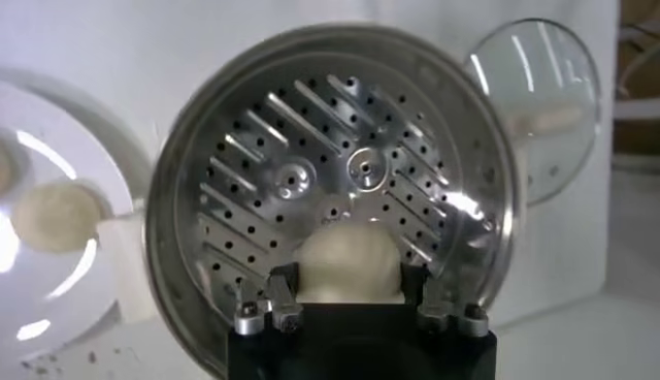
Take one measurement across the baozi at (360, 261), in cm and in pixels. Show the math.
Real size ≈ 6.9 cm
Edge pixels: (298, 261), (400, 261)
Size in the image = 400 - 298 = 102 px
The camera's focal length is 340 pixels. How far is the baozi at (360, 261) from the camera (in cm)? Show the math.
Distance = focal length · real size / size in the image = 340 · 6.9 / 102 = 23.0 cm
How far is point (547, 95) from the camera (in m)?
0.526
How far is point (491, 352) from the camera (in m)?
0.140
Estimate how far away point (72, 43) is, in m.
0.366
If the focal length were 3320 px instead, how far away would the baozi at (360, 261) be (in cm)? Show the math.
Distance = focal length · real size / size in the image = 3320 · 6.9 / 102 = 224.6 cm
